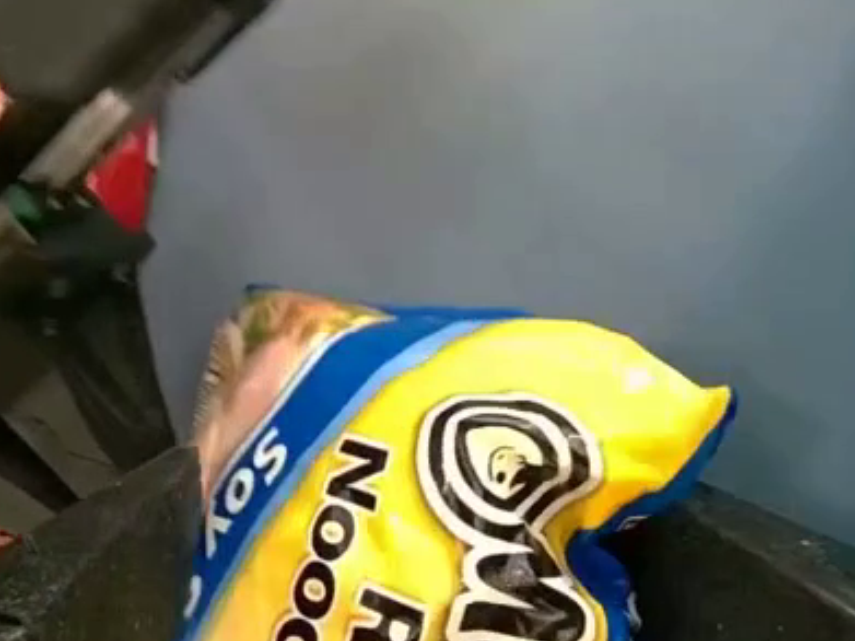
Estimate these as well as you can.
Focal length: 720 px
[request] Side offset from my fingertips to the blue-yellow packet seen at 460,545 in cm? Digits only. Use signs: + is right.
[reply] 0.3
